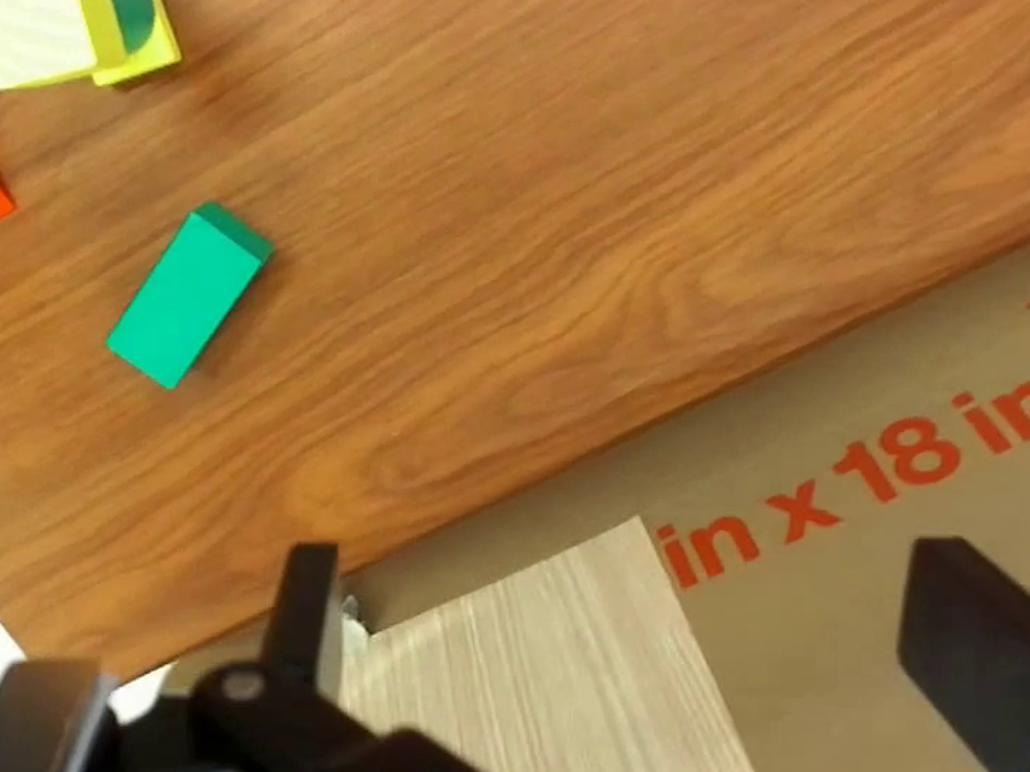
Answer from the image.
Input: For a two-finger grasp, how wide is the green block seen at (208, 265)?
Output: Roughly 0.028 meters.
Input: Let me know the length of the green block seen at (208, 265).
Output: 0.064 meters end to end.
